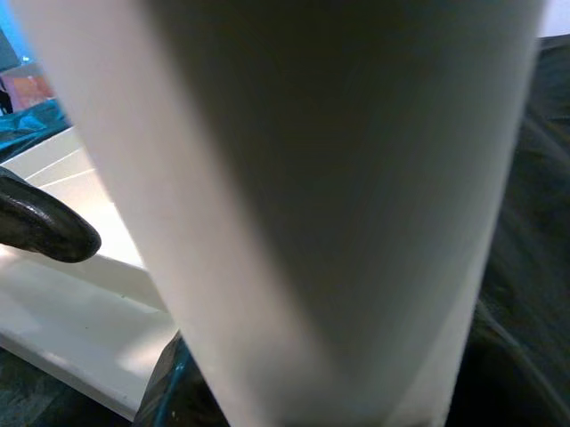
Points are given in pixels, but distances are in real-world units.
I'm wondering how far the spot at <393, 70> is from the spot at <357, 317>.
3.5 cm.

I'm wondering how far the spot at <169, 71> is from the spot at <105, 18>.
1.1 cm.

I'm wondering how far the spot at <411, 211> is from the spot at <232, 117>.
2.8 cm.

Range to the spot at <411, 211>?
5.1 cm.

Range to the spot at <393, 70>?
4.3 cm.

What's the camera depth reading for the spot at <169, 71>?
4.6 cm.

